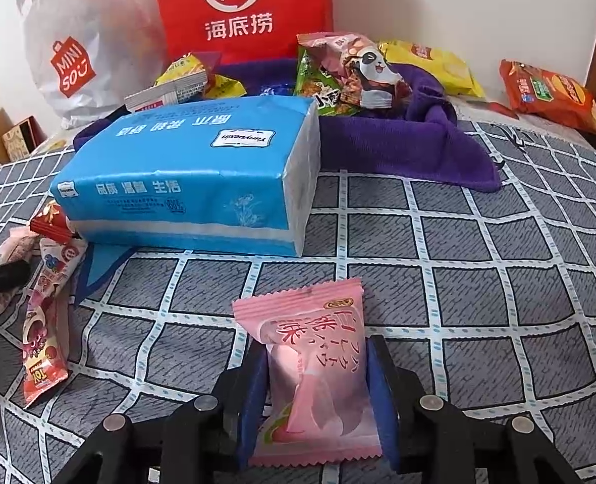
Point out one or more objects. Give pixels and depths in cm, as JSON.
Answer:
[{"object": "bed", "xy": [489, 275], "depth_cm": 13.7}, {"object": "pink packet", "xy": [318, 376], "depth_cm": 9.6}]

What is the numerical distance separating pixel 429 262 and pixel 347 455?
10.1 centimetres

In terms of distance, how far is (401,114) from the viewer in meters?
0.234

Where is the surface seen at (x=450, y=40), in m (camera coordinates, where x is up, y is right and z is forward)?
(0.321, 0.228, 0.365)

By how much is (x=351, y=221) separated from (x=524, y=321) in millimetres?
108

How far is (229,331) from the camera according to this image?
0.431 feet

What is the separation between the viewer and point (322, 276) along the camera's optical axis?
14.7cm

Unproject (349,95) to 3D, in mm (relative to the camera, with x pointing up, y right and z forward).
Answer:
(118, 39, 226)

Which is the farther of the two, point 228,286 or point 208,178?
point 228,286

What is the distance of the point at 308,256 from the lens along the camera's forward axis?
6.25 inches

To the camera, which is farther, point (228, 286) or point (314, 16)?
point (314, 16)

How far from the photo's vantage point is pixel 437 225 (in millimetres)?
166

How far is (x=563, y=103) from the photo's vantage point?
290 mm

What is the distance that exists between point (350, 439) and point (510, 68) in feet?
1.675

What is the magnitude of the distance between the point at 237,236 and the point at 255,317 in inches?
1.98

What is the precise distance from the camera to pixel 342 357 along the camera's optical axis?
10.0 cm

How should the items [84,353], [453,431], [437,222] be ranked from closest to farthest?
[453,431] → [84,353] → [437,222]

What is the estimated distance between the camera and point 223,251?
16.4 centimetres
